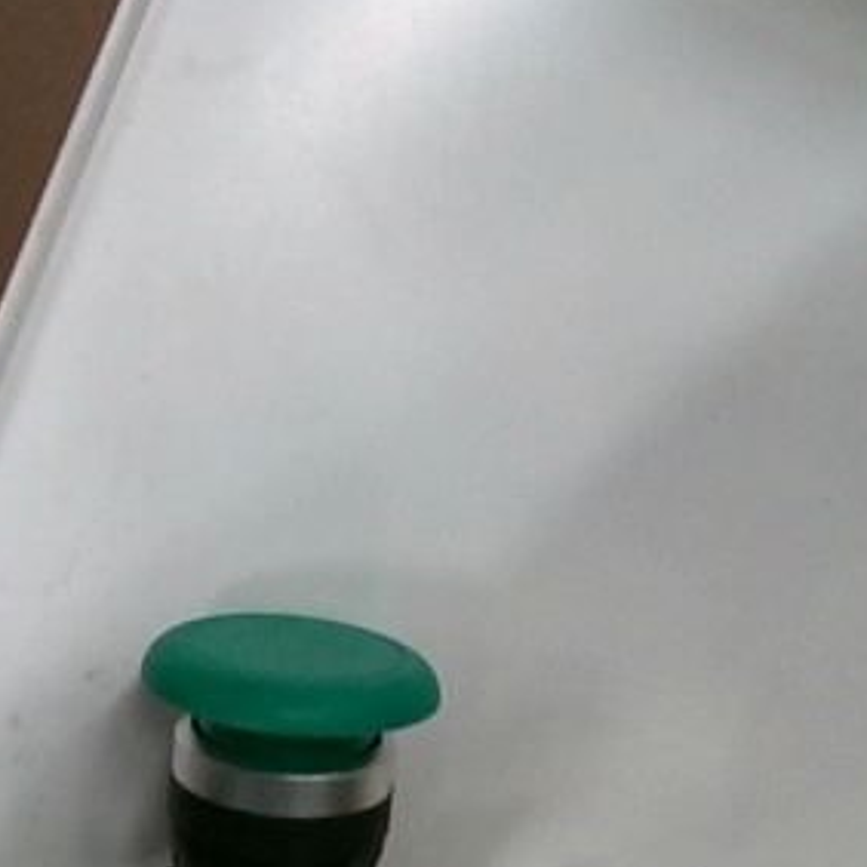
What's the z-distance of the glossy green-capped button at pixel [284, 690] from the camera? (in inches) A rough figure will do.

Around 6 in

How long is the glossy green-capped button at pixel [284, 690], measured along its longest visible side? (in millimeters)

Around 36 mm

